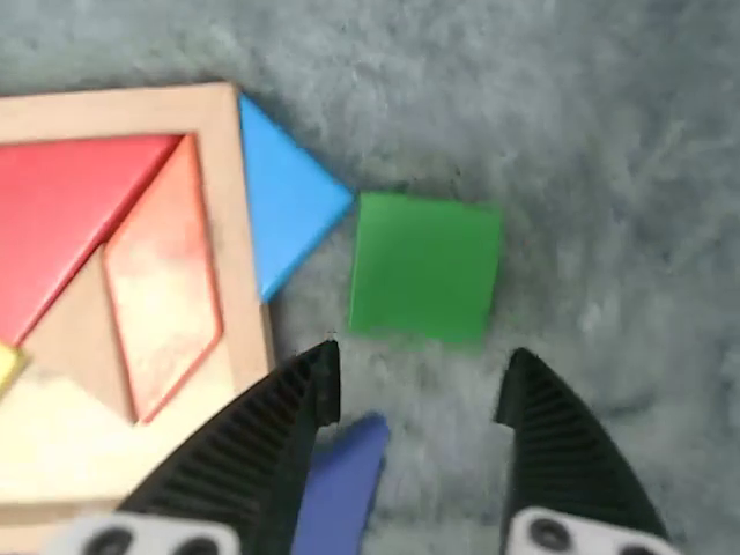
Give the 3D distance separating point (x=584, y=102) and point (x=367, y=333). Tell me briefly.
Roughly 80 millimetres.
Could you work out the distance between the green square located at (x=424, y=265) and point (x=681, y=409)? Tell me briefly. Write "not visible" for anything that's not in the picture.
About 84 millimetres.
